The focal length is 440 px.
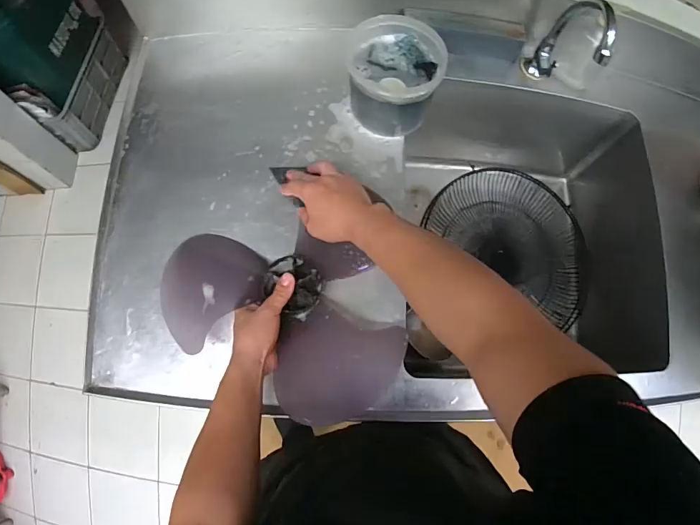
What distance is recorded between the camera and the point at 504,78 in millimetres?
774

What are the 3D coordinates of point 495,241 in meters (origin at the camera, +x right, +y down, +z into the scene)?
(0.338, -0.049, 0.982)

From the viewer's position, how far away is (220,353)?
1.988ft

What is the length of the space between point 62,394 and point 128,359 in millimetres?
983

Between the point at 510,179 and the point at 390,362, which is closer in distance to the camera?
the point at 390,362

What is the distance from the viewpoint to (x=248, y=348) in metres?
0.524

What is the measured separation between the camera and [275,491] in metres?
1.201

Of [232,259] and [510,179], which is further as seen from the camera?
[510,179]

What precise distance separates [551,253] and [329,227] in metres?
0.668

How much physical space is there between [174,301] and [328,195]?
0.256 meters

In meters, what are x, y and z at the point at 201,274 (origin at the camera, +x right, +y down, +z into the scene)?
(-0.209, 0.016, 0.596)

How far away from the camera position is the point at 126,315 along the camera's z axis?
604 millimetres

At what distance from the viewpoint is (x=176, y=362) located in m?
0.591

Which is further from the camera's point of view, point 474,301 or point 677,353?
point 677,353

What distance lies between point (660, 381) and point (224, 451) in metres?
0.685

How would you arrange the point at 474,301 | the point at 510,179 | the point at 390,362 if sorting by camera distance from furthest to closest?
the point at 510,179 > the point at 390,362 > the point at 474,301

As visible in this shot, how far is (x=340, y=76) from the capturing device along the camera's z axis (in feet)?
2.360

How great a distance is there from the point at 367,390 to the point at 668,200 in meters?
0.665

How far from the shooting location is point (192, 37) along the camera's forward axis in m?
0.716

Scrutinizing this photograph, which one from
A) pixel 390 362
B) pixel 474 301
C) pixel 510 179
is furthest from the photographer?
pixel 510 179

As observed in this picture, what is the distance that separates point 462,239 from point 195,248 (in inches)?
23.86

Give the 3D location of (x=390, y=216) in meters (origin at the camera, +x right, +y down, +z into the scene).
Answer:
(0.047, -0.052, 0.499)

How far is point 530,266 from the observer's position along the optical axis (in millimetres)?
973
